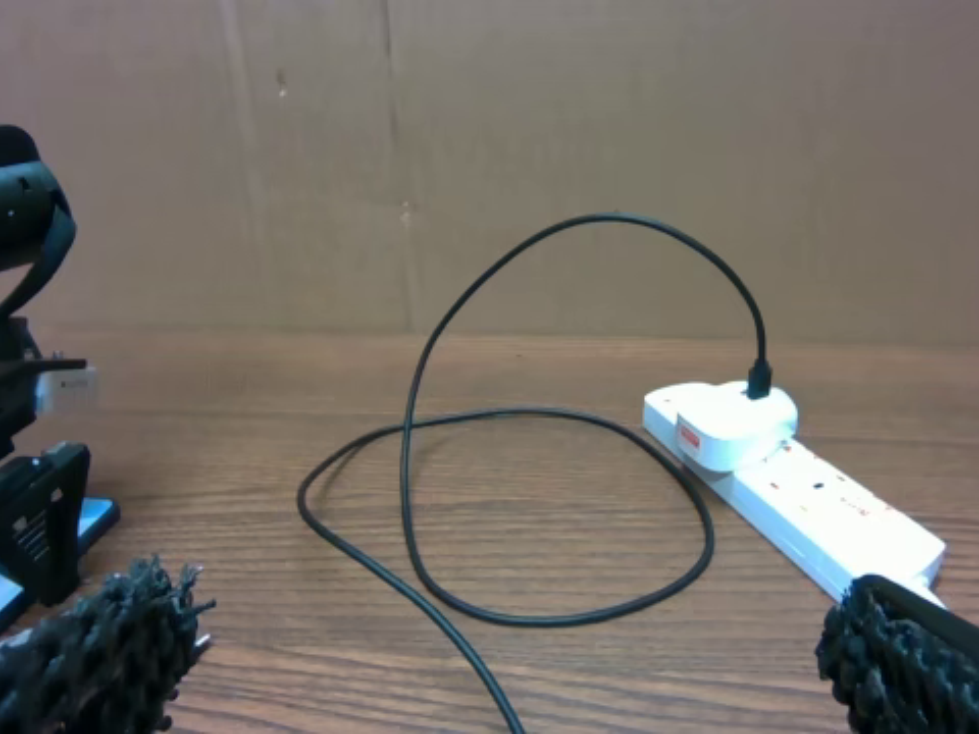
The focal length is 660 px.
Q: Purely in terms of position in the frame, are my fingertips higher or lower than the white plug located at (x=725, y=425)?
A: lower
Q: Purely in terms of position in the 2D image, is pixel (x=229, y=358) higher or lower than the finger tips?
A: higher
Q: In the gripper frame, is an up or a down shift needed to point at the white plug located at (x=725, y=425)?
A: down
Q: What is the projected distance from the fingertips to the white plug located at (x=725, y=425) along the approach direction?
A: 265 mm
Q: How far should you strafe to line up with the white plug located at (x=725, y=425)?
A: 115 mm right
